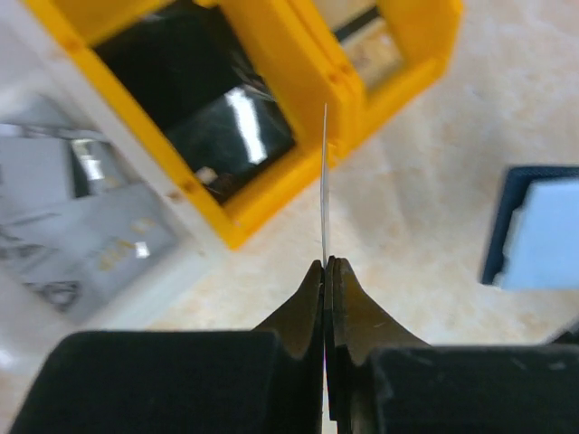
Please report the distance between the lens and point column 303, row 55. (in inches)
9.7 in from the camera.

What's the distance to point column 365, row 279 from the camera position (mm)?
Approximately 352 mm.

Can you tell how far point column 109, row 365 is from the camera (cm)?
Depth: 3.4 cm.

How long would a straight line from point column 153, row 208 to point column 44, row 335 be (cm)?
Somewhere around 10.7 cm.

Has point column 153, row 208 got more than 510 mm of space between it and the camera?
no

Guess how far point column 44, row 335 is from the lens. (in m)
Approximately 0.272 m.

